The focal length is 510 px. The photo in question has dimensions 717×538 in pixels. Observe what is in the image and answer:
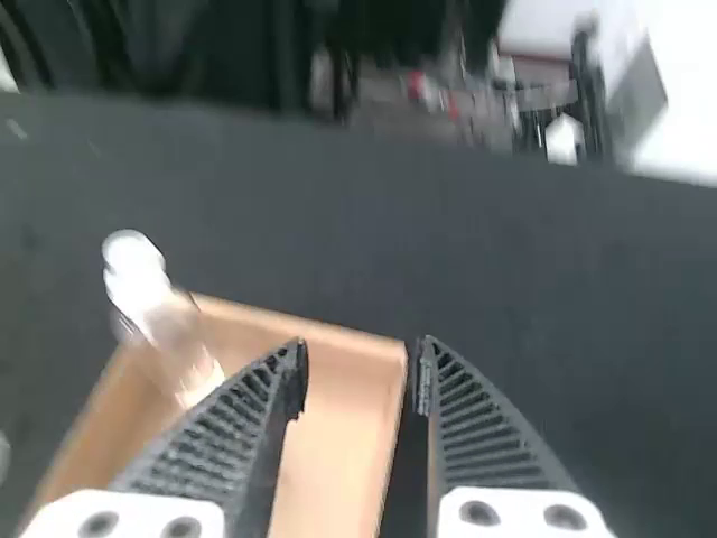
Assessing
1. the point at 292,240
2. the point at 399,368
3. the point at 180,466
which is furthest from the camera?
the point at 292,240

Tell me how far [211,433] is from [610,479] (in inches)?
10.83

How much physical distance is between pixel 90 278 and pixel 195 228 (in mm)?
79

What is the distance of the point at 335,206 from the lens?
38.3cm

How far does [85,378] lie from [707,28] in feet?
3.403

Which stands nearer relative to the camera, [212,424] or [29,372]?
[212,424]

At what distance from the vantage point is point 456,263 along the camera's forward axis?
35.9cm

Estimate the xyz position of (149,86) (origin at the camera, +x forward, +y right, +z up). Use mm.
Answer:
(671, -266, 232)

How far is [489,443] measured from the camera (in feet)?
0.305

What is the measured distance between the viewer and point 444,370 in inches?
4.47

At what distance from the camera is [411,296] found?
0.347 meters

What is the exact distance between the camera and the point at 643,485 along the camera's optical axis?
0.288 m

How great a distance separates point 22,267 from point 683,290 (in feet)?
1.499

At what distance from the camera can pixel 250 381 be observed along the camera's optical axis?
115 millimetres

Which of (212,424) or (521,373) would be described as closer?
(212,424)

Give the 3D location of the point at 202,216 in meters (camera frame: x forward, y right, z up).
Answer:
(0.378, -0.111, 0.034)

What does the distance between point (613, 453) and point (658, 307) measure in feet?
0.345

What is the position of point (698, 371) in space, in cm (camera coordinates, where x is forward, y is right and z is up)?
(31.9, 21.7, -6.8)

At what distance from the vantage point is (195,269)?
357 mm

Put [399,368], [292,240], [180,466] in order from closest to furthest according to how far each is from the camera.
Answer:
[180,466]
[399,368]
[292,240]

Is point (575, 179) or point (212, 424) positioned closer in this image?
point (212, 424)

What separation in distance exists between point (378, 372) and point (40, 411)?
0.679 ft

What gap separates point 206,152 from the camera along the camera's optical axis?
0.408 metres
